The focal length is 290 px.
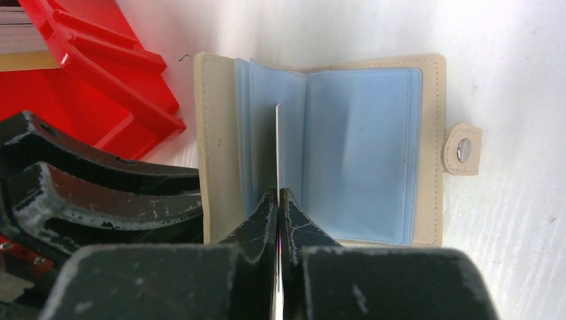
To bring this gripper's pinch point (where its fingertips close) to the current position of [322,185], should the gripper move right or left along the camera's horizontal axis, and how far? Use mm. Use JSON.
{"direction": "right", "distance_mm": 25}

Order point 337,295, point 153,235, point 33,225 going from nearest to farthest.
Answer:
point 337,295 → point 33,225 → point 153,235

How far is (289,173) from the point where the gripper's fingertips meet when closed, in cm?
1.4

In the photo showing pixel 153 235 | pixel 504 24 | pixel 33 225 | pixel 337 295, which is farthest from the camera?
pixel 504 24

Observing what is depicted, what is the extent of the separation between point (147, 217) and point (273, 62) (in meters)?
0.12

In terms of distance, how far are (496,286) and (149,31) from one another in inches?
10.47

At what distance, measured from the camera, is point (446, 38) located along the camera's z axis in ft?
0.48

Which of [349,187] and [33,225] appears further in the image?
[349,187]

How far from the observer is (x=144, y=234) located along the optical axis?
0.336 ft

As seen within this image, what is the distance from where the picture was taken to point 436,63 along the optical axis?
0.15 metres

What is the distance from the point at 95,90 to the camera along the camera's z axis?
225 millimetres

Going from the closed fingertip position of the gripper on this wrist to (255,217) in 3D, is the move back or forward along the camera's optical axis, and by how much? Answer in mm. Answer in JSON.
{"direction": "back", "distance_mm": 48}

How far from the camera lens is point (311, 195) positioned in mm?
166

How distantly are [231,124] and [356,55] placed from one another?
85 millimetres

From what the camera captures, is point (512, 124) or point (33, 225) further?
point (512, 124)

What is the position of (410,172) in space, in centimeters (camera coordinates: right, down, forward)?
(7.0, 0.6, 15.6)

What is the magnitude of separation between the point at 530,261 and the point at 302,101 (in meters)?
0.14

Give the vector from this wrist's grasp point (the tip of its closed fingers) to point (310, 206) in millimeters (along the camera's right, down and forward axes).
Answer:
(18, 9, 18)

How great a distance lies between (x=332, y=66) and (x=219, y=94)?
7.8 centimetres

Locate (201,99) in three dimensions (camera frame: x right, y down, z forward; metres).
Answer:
(-0.030, -0.023, 0.109)

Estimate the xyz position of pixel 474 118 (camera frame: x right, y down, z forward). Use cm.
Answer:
(9.7, -2.2, 14.5)

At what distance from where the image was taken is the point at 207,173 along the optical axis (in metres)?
0.11

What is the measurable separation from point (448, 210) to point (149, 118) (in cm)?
17.4

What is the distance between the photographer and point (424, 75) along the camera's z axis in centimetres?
15.0

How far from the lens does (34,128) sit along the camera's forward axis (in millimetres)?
96

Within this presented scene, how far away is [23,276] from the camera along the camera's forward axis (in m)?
0.07

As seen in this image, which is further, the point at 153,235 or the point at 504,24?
the point at 504,24
